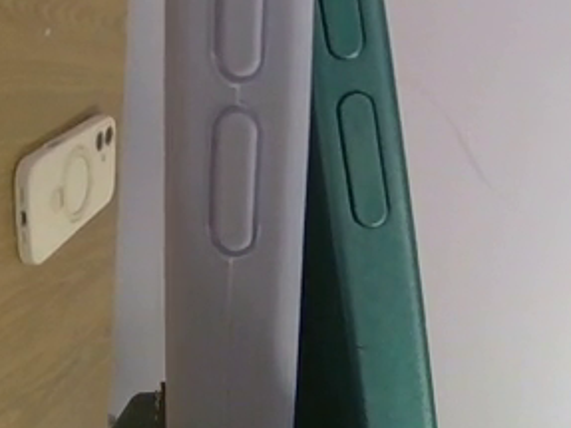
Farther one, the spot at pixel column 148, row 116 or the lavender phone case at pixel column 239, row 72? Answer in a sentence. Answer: The spot at pixel column 148, row 116 is deeper.
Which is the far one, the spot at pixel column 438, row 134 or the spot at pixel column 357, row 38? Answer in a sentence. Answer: The spot at pixel column 438, row 134 is more distant.
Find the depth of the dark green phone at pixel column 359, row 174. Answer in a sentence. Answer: I'd estimate 0.076 m.
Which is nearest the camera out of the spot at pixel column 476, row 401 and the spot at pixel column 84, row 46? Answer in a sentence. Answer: The spot at pixel column 84, row 46 is closer to the camera.
